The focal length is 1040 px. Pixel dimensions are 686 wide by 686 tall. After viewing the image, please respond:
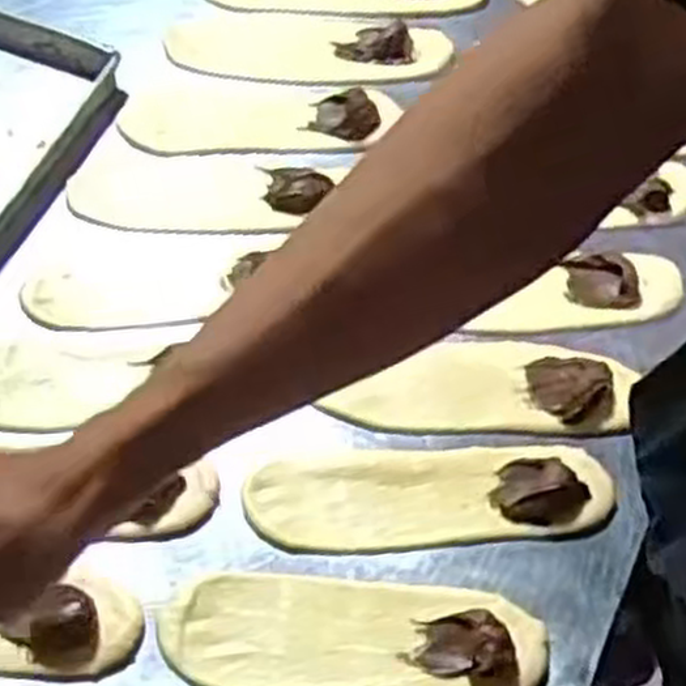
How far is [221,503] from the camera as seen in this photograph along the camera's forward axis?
0.595 m

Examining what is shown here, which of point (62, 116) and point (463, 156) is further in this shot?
point (62, 116)

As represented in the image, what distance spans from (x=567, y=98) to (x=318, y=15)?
49.0 centimetres

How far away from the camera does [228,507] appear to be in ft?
1.945

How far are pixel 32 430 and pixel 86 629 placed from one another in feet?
0.462

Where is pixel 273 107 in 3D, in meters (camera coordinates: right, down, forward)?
(-0.052, -0.173, 0.776)

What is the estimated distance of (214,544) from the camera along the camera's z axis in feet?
1.902

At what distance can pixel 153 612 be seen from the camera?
1.819 feet

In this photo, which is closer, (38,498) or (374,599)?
(38,498)

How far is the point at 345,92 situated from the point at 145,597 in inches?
15.58

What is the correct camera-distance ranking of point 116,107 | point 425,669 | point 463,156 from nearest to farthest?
point 463,156 → point 425,669 → point 116,107

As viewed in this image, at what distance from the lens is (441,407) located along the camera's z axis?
637mm

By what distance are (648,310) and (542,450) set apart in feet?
0.420

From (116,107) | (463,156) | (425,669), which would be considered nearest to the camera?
(463,156)

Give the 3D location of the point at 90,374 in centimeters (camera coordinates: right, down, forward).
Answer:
(-15.7, 2.0, 63.7)

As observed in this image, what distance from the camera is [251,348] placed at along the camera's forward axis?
0.395m

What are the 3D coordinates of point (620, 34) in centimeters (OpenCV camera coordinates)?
(9.5, -10.6, 37.1)

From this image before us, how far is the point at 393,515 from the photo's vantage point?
59.1 cm

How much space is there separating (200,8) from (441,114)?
0.487 meters

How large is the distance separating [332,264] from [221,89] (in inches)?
17.17

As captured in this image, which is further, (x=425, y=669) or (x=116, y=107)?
(x=116, y=107)

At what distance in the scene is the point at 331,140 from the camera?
76.0 centimetres

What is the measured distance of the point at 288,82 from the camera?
790 millimetres
